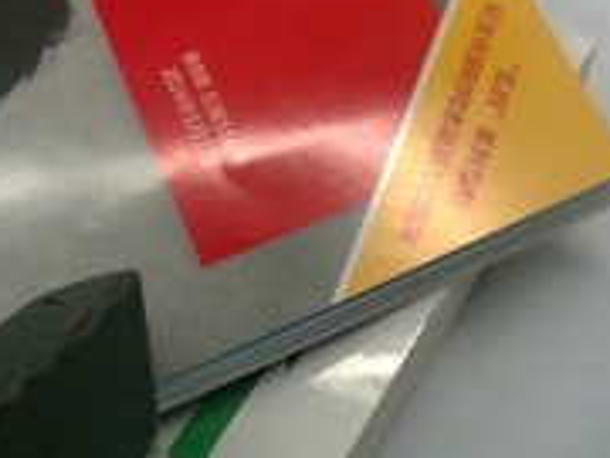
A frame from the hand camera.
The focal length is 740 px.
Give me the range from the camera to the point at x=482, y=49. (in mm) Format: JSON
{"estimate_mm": 119}
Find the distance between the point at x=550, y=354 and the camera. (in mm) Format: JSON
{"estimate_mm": 123}
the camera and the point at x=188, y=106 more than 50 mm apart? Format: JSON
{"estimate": true}
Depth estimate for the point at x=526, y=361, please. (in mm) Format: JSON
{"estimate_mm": 123}
